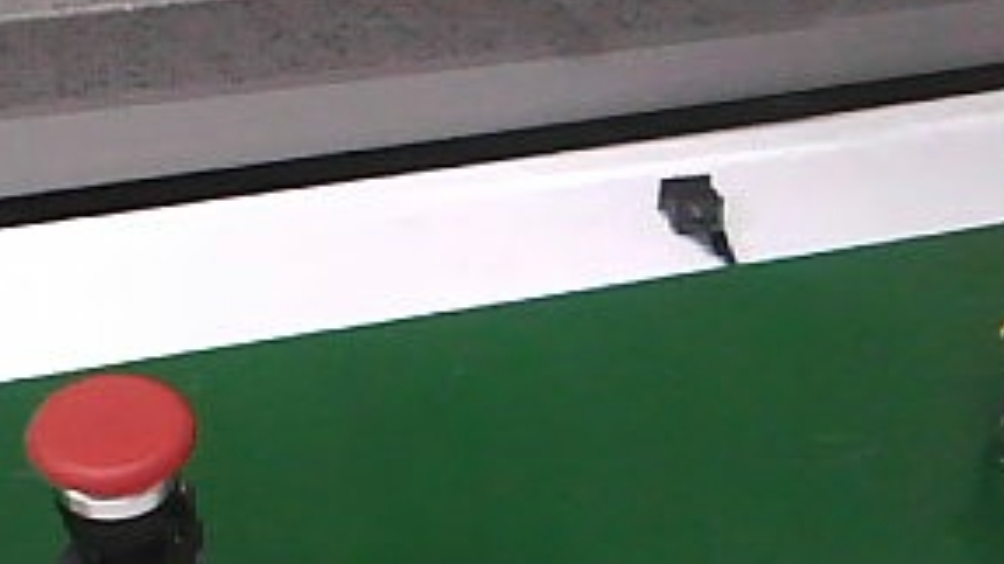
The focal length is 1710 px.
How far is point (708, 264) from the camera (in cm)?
66.6
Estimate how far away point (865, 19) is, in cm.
72.3
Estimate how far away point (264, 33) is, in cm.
65.8
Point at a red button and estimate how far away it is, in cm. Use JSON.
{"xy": [113, 436], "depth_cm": 37.5}
